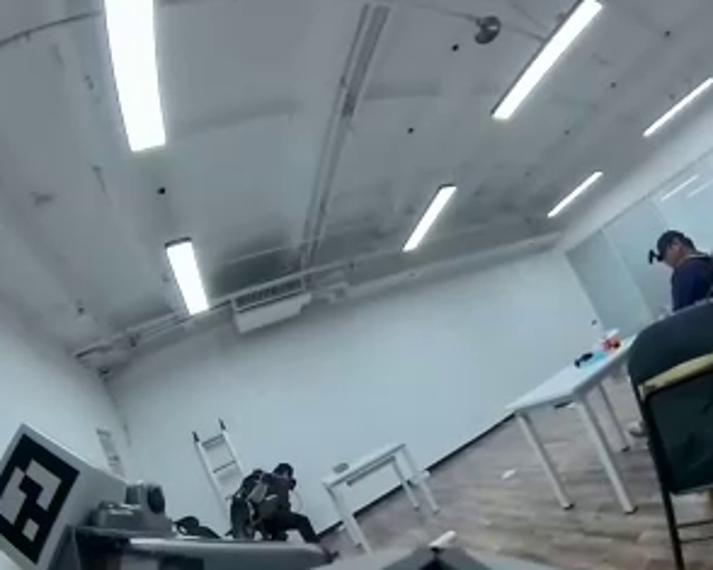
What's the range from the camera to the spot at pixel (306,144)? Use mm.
Roughly 3406 mm.
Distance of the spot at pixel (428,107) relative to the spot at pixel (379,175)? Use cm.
Roughly 104.4 cm.
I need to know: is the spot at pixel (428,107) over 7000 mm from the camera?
Nope.
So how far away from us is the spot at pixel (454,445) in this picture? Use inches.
Roughly 181.7 in.
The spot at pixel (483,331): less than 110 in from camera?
Nope.
